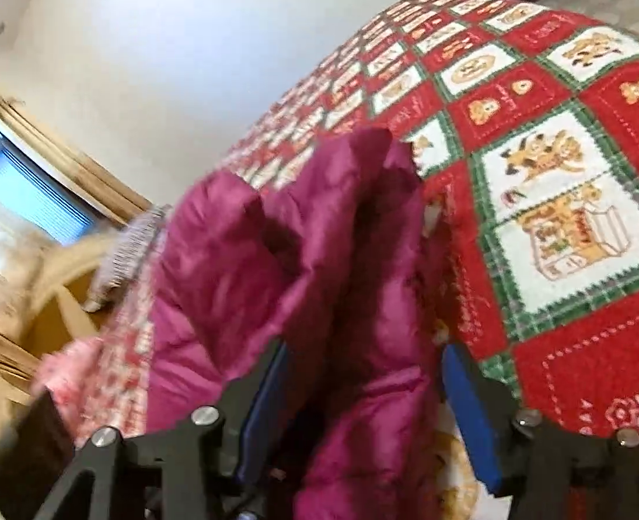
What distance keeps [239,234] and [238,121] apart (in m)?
2.286

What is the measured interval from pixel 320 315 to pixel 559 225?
0.125 meters

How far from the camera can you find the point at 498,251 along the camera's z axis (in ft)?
0.562

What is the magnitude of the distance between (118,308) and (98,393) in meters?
0.648

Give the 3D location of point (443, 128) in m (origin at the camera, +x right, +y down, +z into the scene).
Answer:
(0.106, -0.114, 0.283)

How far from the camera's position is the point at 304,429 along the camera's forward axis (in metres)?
0.154

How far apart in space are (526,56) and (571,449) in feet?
1.079

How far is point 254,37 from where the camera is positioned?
1858mm

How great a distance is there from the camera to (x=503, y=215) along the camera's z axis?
0.593ft

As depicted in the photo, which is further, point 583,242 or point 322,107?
point 322,107

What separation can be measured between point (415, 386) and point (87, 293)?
195.3 cm

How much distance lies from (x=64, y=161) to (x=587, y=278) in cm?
244.0

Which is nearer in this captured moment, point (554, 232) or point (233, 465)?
point (233, 465)

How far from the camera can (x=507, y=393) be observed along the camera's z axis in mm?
79

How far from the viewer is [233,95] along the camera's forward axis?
2.096 meters

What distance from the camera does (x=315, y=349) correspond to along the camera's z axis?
0.492 ft

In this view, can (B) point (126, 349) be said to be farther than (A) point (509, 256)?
Yes

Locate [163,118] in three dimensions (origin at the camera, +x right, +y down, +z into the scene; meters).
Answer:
(-1.107, -0.960, 2.183)

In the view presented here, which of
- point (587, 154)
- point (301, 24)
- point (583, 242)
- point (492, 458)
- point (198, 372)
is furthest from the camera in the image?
point (301, 24)

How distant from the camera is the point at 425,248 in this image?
169mm

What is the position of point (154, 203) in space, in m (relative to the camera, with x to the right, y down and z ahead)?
(-1.258, -0.418, 2.497)

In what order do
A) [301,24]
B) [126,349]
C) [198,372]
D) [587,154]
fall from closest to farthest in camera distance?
[587,154] → [198,372] → [126,349] → [301,24]

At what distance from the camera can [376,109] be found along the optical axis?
1.431 feet
